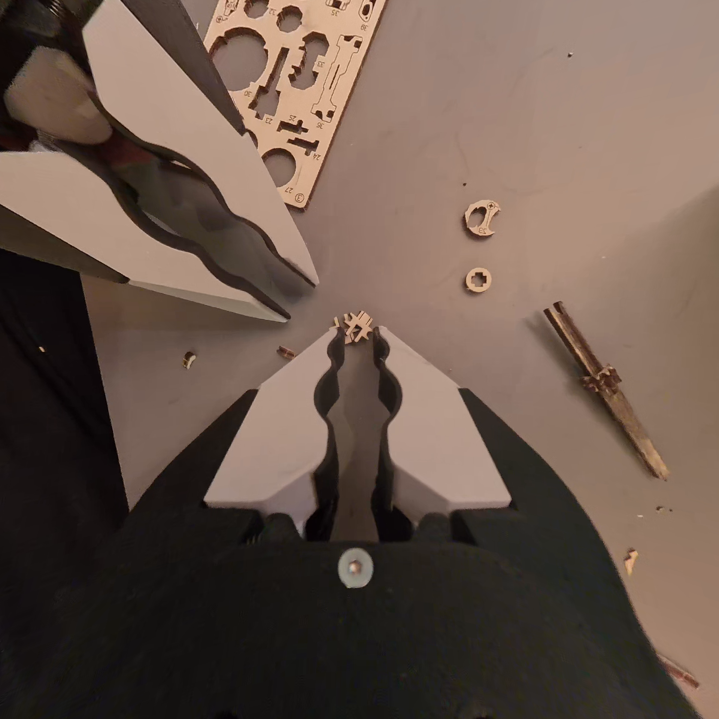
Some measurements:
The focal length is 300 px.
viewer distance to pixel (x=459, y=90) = 154 millimeters
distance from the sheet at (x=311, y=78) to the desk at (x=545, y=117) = 124 millimeters
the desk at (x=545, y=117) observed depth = 149 millimeters
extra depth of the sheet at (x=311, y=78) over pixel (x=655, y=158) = 22 millimeters
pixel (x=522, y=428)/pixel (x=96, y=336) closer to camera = Pixel (x=522, y=428)
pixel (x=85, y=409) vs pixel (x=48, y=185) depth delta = 111 millimeters
